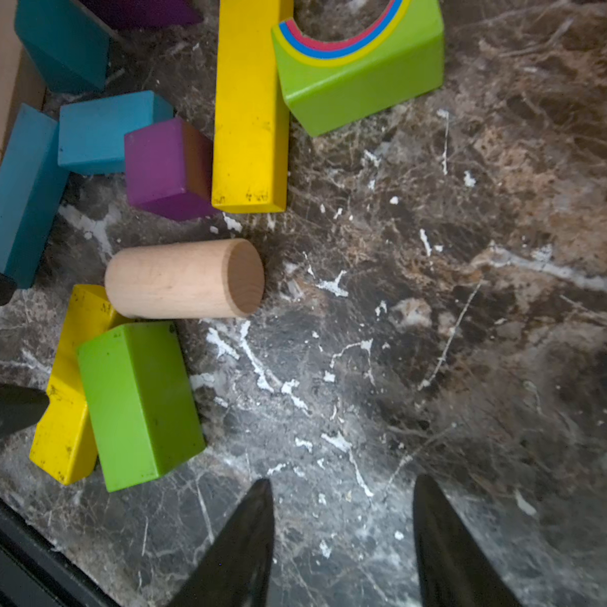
Depth-wise, along the approach, the wooden cylinder lies in front of the fingers by 5.9 centimetres.
Compared with the jaws, the wooden cylinder is off to the left.
The fingertips will meet the purple cube seen at 167,150 after a gripper-frame move of 7.2 centimetres left, 7.7 centimetres up and 8.4 centimetres forward.
From the fingertips, the distance to the yellow block seen at 251,110 comes to 13.9 centimetres.
